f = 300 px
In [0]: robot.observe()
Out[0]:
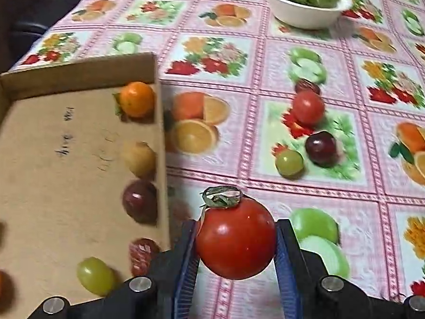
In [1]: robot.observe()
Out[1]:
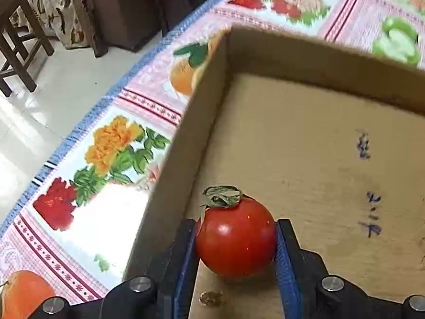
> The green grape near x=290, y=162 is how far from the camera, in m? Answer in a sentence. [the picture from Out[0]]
Measured from the camera, the green grape near x=290, y=162 is 0.238 metres away.
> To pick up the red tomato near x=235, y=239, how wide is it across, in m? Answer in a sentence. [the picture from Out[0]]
From the image, the width of the red tomato near x=235, y=239 is estimated at 0.029 metres.
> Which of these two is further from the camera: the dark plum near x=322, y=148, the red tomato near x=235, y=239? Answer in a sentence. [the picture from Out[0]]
Depth comparison of the dark plum near x=322, y=148 and the red tomato near x=235, y=239: the farther is the dark plum.
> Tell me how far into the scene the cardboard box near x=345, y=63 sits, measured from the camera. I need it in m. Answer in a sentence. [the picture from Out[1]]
The cardboard box near x=345, y=63 appears at a camera distance of 0.183 metres.
